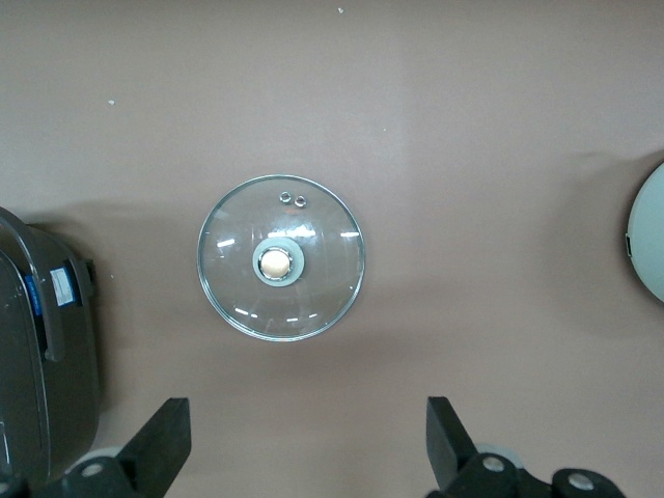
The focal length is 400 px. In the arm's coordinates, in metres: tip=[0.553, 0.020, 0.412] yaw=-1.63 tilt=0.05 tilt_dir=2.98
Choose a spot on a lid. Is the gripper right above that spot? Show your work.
Lid: at (282, 244)
Spot straight below the gripper: (329, 256)
Offset right in the picture ≈ -0.064 m
Offset up in the picture ≈ 0.021 m
Picture right, in the arm's axes = (cos(yaw), sin(yaw)) = (cos(-1.63), sin(-1.63)) = (-0.059, -0.998)
Picture up, in the arm's axes = (-sin(yaw), cos(yaw)) = (0.998, -0.059)
Move = offset right · picture right + offset up · picture up = -0.064 · (-0.059, -0.998) + 0.021 · (0.998, -0.059) = (0.025, 0.063) m
New position = tip + move = (0.553, 0.020) + (0.025, 0.063) = (0.578, 0.083) m
Distance to move = √(0.025² + 0.063²) = 0.068 m
Lined up (within 0.02 m)? 0.068 ≥ 0.02, so no
